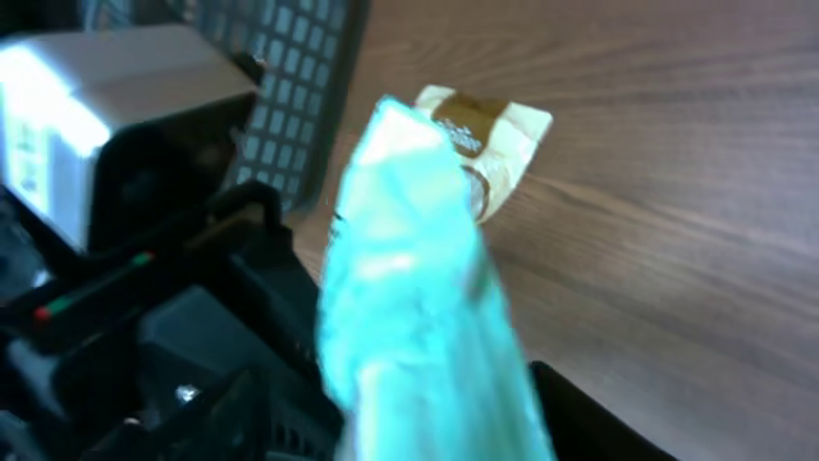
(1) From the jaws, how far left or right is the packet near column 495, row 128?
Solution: 80mm right to line up with the packet near column 495, row 128.
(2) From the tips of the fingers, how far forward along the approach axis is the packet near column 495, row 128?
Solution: Estimated 315mm.
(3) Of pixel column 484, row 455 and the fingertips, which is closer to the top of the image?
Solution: The fingertips are nearer the top of the image than pixel column 484, row 455.
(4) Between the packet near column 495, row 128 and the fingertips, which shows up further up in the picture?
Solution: The packet near column 495, row 128 is further up in the picture.
